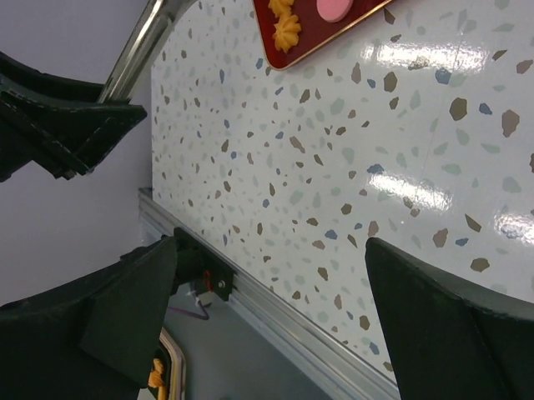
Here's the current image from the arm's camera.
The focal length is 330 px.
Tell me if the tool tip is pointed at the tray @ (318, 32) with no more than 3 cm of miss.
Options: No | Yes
No
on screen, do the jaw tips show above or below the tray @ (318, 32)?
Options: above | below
below
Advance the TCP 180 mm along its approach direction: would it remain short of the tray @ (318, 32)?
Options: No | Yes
Yes
